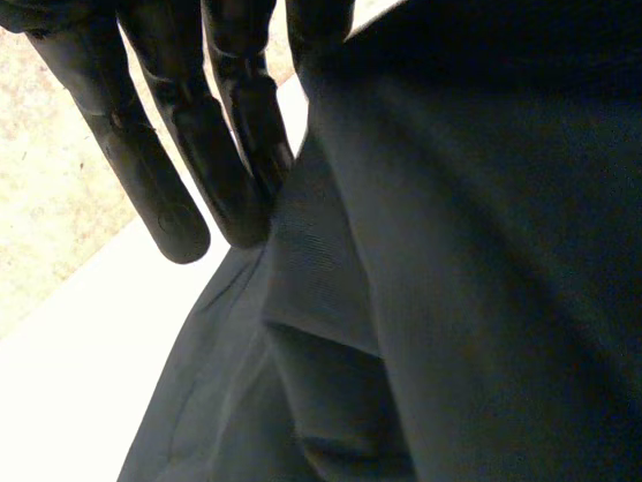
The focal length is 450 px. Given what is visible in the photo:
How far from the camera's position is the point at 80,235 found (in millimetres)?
614

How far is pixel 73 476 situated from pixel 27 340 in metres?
0.283

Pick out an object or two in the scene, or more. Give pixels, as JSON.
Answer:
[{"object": "shorts", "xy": [489, 264]}]

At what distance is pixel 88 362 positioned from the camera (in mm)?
435

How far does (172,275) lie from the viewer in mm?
464

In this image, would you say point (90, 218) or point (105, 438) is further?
point (90, 218)

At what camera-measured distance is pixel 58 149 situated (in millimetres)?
573

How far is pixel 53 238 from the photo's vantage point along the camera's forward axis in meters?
0.596

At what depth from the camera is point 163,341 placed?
0.393 metres

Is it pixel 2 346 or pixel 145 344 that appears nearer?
pixel 145 344

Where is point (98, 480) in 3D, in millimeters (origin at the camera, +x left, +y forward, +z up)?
(163, 318, -176)

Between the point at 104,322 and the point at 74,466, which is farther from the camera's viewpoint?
the point at 104,322

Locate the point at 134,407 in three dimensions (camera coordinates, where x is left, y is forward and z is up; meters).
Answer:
(0.150, 0.353, -0.134)

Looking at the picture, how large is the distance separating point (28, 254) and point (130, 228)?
0.134m

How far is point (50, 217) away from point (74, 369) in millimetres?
246

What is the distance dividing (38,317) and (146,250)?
7.33 inches

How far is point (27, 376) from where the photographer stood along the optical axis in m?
0.481

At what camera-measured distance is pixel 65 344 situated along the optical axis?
486 mm
